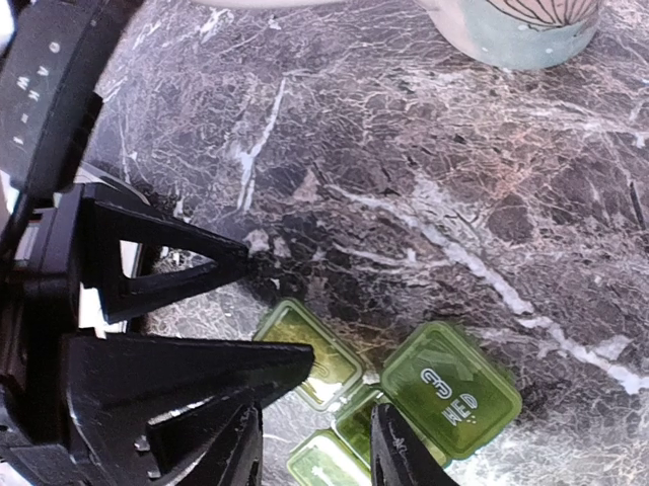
**what depth is the spot at pixel <291, 446> at
(Unit: centimetres) Reply in plain English.**
The image puts the spot at pixel <291, 446> at a depth of 14.8 centimeters.

**What's the as-the-crow-flies distance from the spot at pixel <507, 125> to the spot at pixel <530, 424>? (Unit: centimetres) Reply in plain English.**
The direct distance between the spot at pixel <507, 125> and the spot at pixel <530, 424> works out to 11.0 centimeters.

**I'd like the distance from the camera to the spot at pixel <215, 371>. (Unit: centimetres) Reply in plain English.**
Relative to the camera, the spot at pixel <215, 371> sits at a depth of 8.2 centimeters.

**Which is closer: the spot at pixel <507, 125>, the spot at pixel <463, 448>? Reply in plain English.**
In this photo, of the spot at pixel <507, 125> and the spot at pixel <463, 448>, the one closer to the camera is the spot at pixel <463, 448>.

**how far away is the spot at pixel <55, 258> from the camera in this shot
(Unit: centimetres) Reply in plain English.**
The spot at pixel <55, 258> sits 8.4 centimeters from the camera.

**From the viewpoint of this shot, is the spot at pixel <530, 424> under 18 centimeters away? (yes/no)**
yes

**Give me the range from the camera to the spot at pixel <123, 456>. (Unit: centimetres) Reply in plain English.**
From the lens, the spot at pixel <123, 456> is about 6.6 centimeters away.

